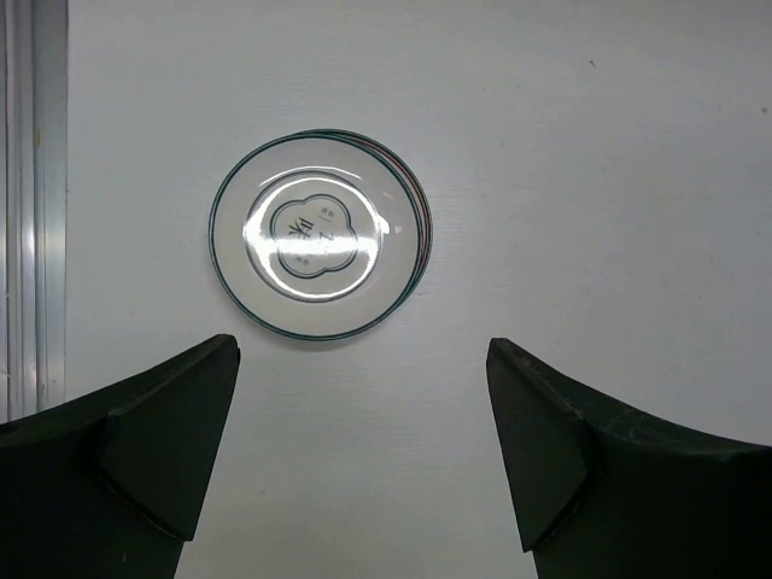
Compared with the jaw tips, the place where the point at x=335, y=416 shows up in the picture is lower.
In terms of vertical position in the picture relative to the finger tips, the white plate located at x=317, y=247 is further up.
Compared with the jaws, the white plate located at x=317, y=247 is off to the left.
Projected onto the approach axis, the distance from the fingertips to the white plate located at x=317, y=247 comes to 0.209 metres.
